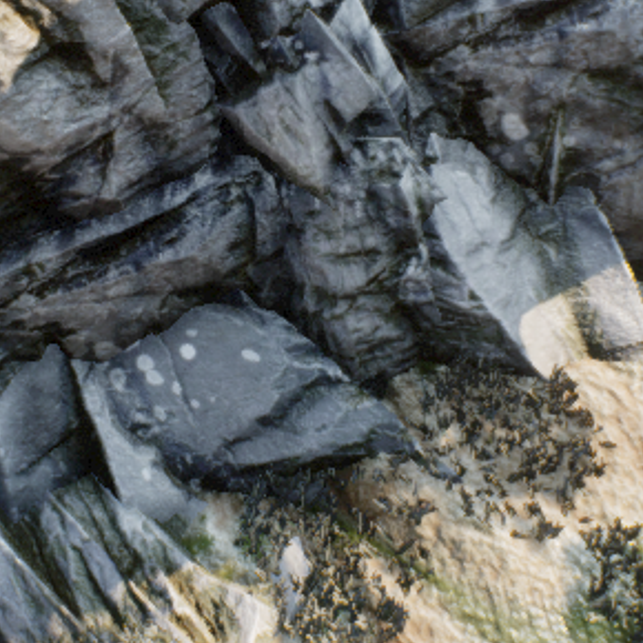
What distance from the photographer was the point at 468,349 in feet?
30.9

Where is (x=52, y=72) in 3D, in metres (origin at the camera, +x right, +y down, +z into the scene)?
(-2.67, -2.46, 6.51)

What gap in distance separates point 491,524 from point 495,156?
4615 millimetres

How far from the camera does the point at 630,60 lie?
29.5 feet

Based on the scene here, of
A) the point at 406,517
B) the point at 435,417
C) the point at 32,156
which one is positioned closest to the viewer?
the point at 32,156

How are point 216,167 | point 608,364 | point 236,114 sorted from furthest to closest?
point 608,364 > point 216,167 > point 236,114

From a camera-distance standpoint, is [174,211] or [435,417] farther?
[435,417]

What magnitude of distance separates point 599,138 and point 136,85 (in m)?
6.28

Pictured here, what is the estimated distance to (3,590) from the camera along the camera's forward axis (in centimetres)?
753

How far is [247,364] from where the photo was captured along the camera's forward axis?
343 inches

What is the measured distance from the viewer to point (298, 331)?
8.71m

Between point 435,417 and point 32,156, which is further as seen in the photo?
point 435,417

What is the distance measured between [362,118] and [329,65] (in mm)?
988

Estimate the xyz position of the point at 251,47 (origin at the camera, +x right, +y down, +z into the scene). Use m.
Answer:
(-0.77, -3.02, 7.36)

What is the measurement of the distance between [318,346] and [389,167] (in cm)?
242

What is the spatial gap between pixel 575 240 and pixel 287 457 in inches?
193

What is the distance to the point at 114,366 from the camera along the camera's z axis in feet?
28.6

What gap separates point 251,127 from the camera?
7596 millimetres

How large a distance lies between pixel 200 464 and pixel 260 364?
4.56 ft

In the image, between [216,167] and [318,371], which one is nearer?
[216,167]

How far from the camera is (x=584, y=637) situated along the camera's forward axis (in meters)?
8.04

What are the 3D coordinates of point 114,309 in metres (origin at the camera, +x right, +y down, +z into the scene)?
(-2.43, -0.18, 8.21)

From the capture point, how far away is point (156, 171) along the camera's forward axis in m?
7.73
